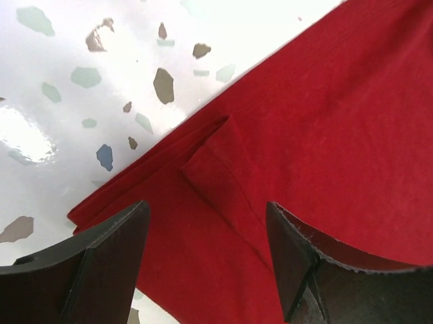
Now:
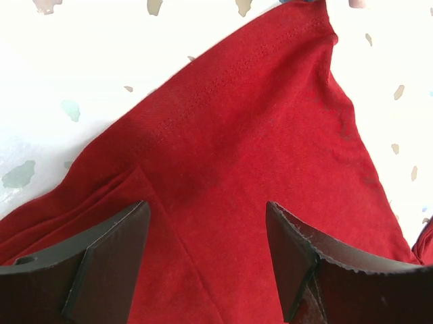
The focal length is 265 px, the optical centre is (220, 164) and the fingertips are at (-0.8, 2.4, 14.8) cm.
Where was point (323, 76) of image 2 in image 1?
out of view
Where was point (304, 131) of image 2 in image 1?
[419, 79]
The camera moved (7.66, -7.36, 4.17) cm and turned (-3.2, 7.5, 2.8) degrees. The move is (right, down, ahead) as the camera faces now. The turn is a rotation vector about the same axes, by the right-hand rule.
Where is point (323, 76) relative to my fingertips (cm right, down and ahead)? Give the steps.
Match in image 1: out of view, so can't triangulate
Estimated depth ≈ 20.3 cm
Right of the camera = (x - centre x) * depth / focal length = (323 - 220) * 20.3 / 265 = 7.9 cm
Down from the camera = (y - centre y) * depth / focal length = (76 - 164) * 20.3 / 265 = -6.7 cm
Offset = (right, down, depth) - fingertips = (7.9, -6.7, 20.3) - (-0.8, 2.4, 14.8) = (8.7, -9.1, 5.5) cm
If I closed now, would that point be between the fingertips? no
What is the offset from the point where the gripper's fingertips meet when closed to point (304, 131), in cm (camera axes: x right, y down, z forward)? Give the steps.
Match in image 1: (419, 79)
Lens distortion: small
Corrected for the turn = (419, 79) rotated by (3.2, -7.5, -2.8) degrees = (368, 62)
Disparity in y = 62 - 131 = -69 px
Pixels from centre = 62 - 164 = -102 px
Depth = (focal length * move down - pixels from centre * move ahead) / disparity = (265 * (-7.36) - (-102) * 4.17) / (-69) = (-1950.4 - (-425.34)) / (-69) = -1525.06 / (-69) = 22.1 cm
Right of the camera = (x - centre x) * depth / focal length = (304 - 220) * 22.1 / 265 = 7.0 cm
Down from the camera = (y - centre y) * depth / focal length = (131 - 164) * 22.1 / 265 = -2.8 cm
Offset = (right, down, depth) - fingertips = (7.0, -2.8, 22.1) - (-0.8, 2.4, 14.8) = (7.8, -5.2, 7.3) cm
If I closed now, would that point be between the fingertips? no
